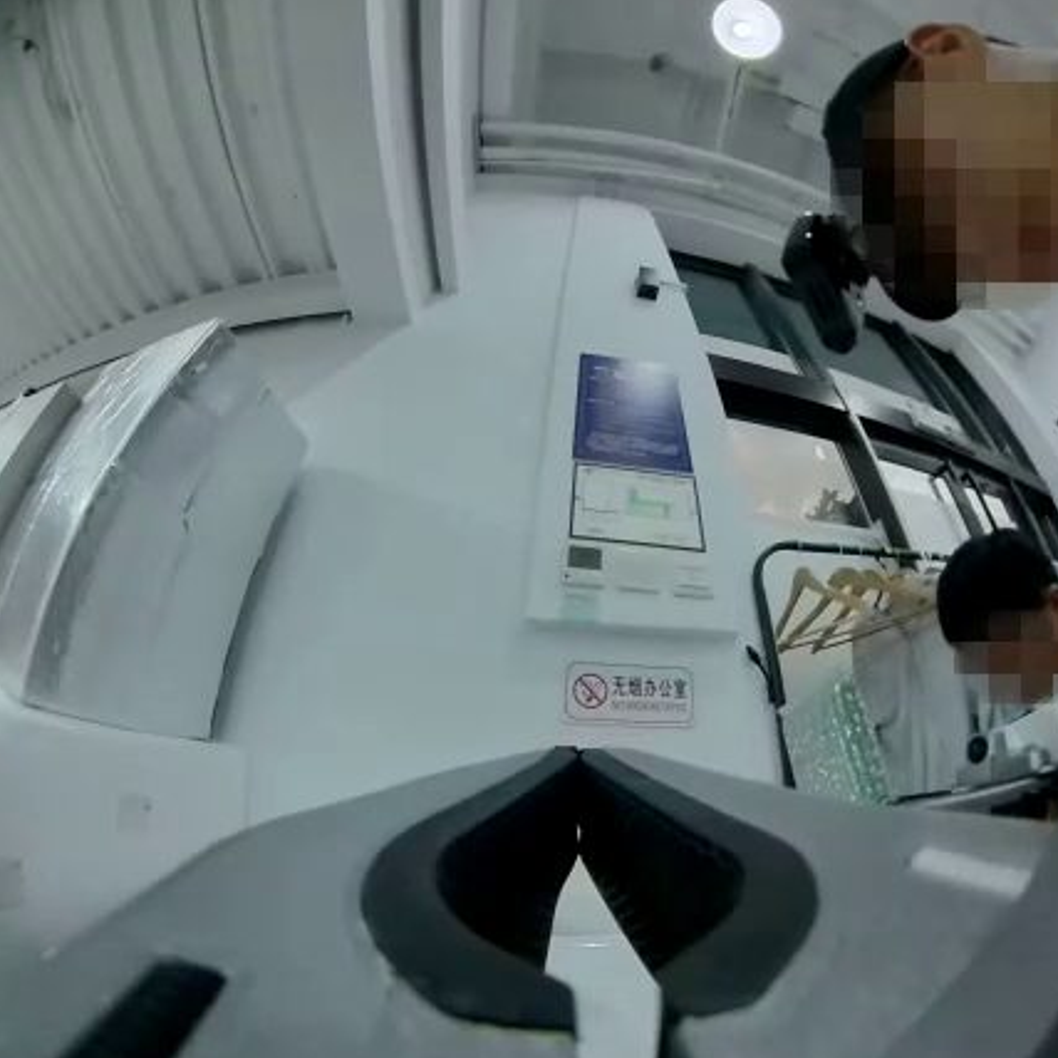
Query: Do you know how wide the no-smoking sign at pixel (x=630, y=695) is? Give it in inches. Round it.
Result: Probably around 5 inches.
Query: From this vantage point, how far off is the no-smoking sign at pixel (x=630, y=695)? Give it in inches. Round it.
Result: Roughly 27 inches.
